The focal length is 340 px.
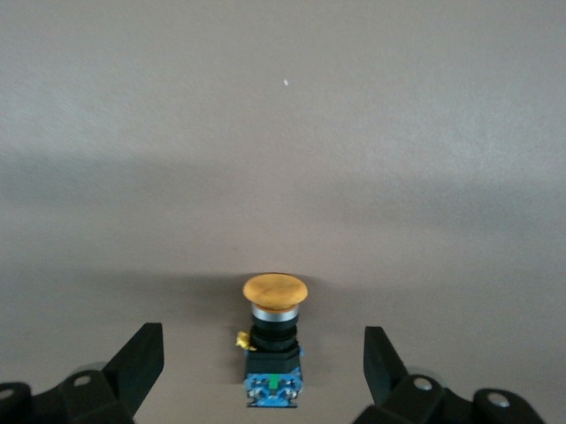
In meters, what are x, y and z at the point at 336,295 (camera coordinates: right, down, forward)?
(0.034, 0.054, 0.231)

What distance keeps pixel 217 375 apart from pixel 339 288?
4.10 inches

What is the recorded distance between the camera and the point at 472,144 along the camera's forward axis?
8.56 inches

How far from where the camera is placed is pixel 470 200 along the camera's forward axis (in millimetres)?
223

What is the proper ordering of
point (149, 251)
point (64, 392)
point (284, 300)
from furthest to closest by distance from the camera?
point (149, 251), point (284, 300), point (64, 392)

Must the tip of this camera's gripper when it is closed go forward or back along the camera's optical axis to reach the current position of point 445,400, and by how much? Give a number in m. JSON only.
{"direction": "back", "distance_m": 0.064}

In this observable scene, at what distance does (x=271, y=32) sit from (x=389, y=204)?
12.8cm

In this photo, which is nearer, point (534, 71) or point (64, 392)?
point (64, 392)

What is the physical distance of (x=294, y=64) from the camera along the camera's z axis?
0.21 meters

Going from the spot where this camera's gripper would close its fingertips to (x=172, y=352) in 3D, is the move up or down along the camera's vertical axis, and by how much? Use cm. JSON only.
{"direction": "down", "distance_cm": 3.1}

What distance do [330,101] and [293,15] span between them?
0.05m

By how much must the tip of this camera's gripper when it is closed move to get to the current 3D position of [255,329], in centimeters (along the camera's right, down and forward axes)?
(-0.9, 0.9, 5.0)

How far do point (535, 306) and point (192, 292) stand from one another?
0.777 feet

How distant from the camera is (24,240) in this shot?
216 mm

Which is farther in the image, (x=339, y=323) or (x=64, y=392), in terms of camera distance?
(x=339, y=323)

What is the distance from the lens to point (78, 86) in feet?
0.67

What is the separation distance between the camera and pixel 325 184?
21.8 centimetres

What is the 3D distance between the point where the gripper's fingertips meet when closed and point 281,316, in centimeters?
3.9

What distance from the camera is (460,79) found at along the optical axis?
21.1cm

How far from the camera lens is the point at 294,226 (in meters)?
0.22

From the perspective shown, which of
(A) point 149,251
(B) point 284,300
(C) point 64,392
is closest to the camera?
(C) point 64,392

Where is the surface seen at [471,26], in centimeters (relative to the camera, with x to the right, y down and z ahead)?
(11.3, -11.5, 20.6)

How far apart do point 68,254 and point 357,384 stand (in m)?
0.21

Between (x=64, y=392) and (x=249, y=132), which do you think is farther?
(x=249, y=132)

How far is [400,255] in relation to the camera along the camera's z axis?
0.23 metres

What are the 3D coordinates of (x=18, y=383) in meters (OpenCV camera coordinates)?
(-0.081, 0.051, 0.103)

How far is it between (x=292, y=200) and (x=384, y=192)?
0.06 metres
